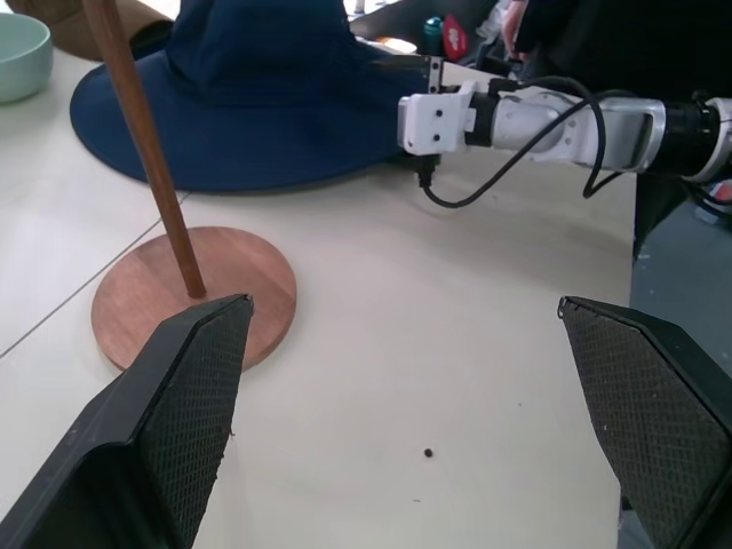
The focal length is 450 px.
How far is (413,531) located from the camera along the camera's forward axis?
252mm

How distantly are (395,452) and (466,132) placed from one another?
264mm

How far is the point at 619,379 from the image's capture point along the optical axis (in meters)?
0.078

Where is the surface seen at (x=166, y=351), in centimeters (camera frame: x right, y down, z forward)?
(-3.1, 1.2, 7.0)

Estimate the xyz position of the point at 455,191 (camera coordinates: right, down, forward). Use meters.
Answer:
(0.091, -0.085, 0.459)

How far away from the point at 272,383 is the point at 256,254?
115 mm

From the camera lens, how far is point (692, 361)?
0.067 m

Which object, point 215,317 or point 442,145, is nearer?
point 215,317

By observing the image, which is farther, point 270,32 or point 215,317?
point 270,32

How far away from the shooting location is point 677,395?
65mm

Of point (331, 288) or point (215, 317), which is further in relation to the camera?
point (331, 288)

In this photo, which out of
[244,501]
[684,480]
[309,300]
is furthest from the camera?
[309,300]

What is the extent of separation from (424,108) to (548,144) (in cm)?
10.9

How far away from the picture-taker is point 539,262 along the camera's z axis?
401 mm

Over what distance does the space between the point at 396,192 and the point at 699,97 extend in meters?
0.269

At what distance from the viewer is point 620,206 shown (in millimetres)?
467

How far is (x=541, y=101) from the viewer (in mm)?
370

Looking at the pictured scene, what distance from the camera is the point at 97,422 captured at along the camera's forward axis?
0.195 ft

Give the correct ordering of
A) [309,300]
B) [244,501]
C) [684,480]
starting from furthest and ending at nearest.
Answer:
[309,300] > [244,501] > [684,480]

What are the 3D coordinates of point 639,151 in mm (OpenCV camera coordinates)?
(223, -101, 364)

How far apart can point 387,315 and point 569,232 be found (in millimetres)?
208

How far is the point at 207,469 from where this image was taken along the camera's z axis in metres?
0.075

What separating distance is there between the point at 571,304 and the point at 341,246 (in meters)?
0.309
